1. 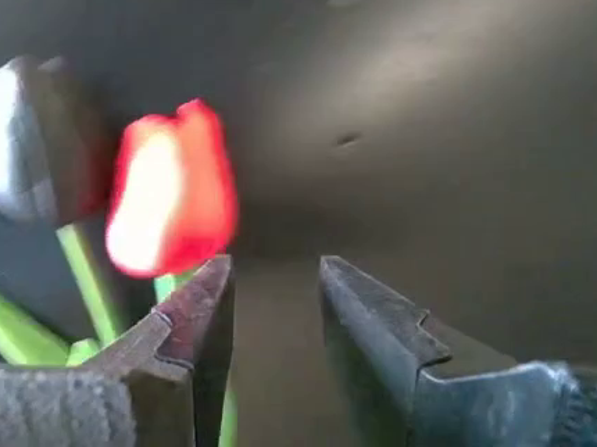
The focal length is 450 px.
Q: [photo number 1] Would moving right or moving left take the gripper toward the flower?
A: Left.
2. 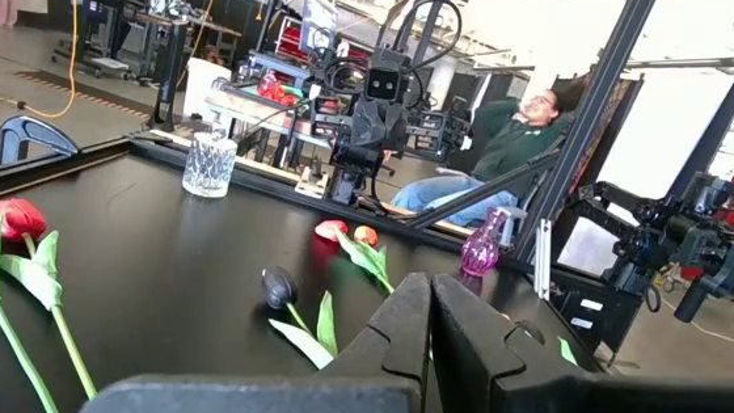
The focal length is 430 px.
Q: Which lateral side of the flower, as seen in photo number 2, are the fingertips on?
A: Right.
